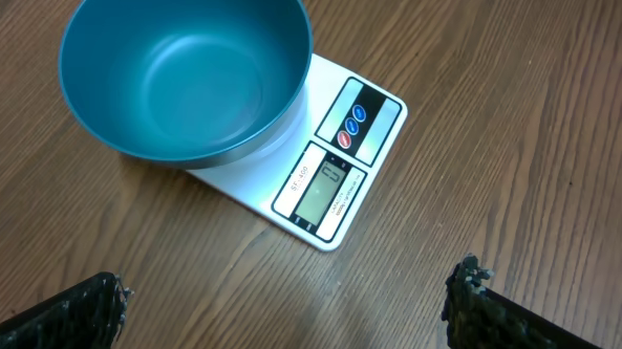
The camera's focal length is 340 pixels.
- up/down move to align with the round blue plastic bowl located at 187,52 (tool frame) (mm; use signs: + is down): -36
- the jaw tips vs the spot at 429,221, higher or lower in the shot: lower
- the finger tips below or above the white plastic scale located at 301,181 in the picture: below
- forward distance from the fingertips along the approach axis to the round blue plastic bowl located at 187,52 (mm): 236
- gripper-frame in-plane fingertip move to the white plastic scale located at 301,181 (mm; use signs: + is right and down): (12, 56)
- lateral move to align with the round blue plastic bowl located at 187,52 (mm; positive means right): -86
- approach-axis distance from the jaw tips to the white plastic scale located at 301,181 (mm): 175
